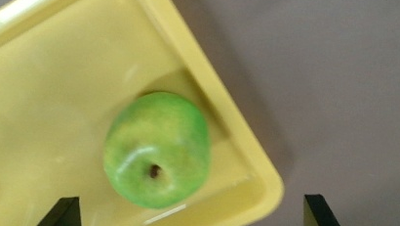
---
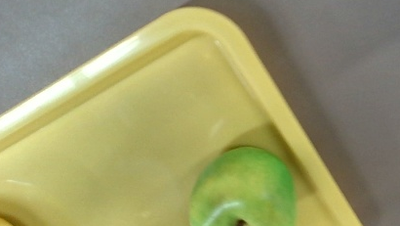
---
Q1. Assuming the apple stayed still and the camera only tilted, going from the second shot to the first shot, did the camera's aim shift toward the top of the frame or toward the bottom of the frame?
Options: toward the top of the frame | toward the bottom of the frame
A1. toward the bottom of the frame

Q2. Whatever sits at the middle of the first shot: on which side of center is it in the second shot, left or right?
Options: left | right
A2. right

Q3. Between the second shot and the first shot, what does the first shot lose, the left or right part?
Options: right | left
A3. left

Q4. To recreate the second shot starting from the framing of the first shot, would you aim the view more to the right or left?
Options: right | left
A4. left

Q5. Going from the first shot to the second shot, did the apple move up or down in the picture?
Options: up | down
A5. down

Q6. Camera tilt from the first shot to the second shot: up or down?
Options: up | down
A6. up

